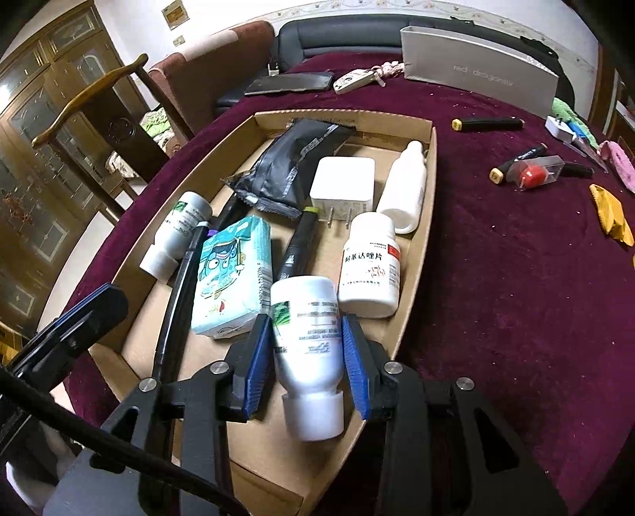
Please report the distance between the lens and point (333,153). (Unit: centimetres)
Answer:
19.2 centimetres
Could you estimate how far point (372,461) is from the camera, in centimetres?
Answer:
9.4 centimetres
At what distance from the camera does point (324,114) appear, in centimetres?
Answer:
21.1 centimetres
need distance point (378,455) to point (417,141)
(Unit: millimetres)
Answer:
242 millimetres
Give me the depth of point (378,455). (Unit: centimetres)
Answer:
9.5 centimetres
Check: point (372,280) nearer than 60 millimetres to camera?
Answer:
no
